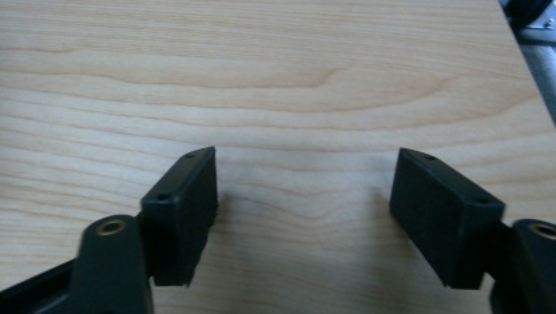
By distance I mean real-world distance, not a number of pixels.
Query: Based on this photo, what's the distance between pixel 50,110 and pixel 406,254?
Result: 16.0 cm or so.
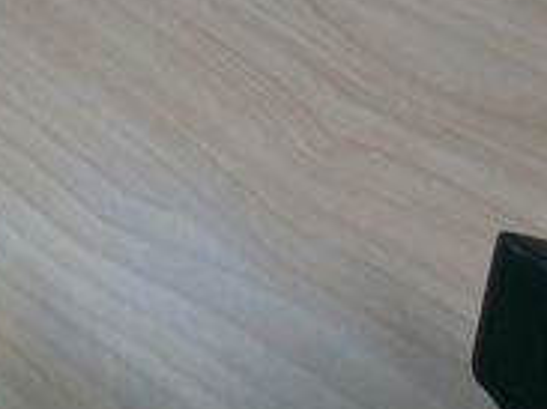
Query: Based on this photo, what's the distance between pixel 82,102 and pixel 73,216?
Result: 4.0 cm or so.
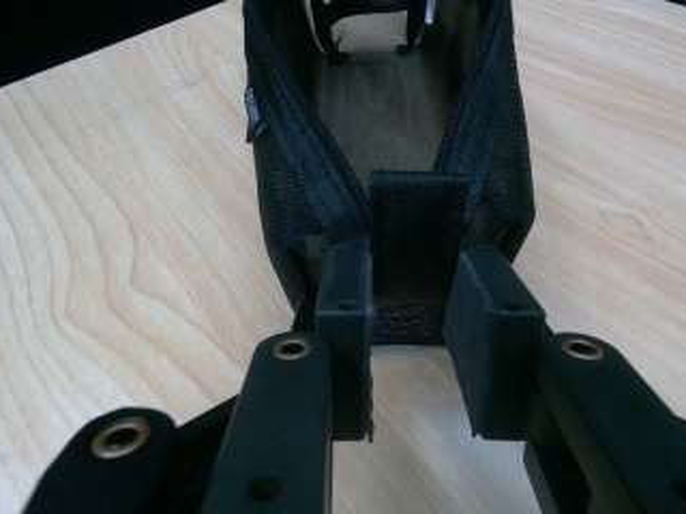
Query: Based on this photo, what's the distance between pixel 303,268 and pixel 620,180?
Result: 15.8 cm or so.
